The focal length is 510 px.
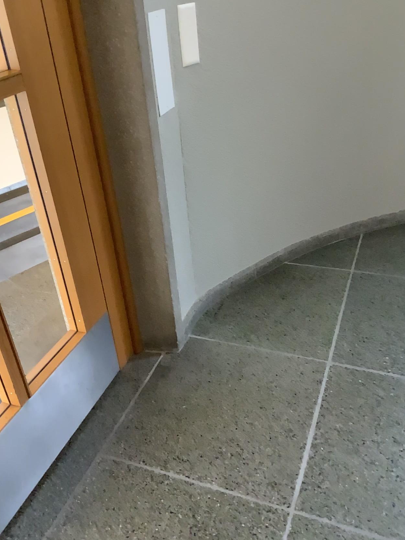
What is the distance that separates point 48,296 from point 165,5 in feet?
5.11

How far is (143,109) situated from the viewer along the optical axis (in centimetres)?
173

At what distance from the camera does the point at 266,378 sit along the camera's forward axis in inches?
80.9

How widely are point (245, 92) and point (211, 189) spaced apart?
437 millimetres

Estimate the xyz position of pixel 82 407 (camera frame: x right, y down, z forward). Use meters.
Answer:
(-0.45, 0.52, 1.93)

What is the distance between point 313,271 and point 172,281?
947 millimetres

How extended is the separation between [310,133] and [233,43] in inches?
26.4

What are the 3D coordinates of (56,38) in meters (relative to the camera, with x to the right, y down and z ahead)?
(-0.43, -0.68, 1.50)

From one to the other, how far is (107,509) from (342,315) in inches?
52.2

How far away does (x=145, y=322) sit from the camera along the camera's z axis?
2166mm

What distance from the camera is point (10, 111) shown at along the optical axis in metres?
1.49

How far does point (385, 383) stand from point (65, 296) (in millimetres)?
1240

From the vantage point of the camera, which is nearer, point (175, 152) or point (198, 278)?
point (175, 152)

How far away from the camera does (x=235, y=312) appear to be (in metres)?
2.44

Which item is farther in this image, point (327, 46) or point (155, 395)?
point (327, 46)

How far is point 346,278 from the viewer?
2.63 metres

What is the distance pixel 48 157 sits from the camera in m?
1.55

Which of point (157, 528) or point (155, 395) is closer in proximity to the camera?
point (157, 528)

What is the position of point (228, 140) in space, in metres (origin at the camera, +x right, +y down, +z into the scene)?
(0.11, -0.56, 2.25)

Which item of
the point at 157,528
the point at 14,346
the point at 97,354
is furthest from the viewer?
the point at 14,346

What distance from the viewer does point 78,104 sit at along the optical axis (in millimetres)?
1649

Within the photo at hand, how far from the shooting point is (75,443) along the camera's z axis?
184cm

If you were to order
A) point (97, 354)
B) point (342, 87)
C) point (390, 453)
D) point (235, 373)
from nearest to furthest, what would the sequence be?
point (390, 453) → point (97, 354) → point (235, 373) → point (342, 87)
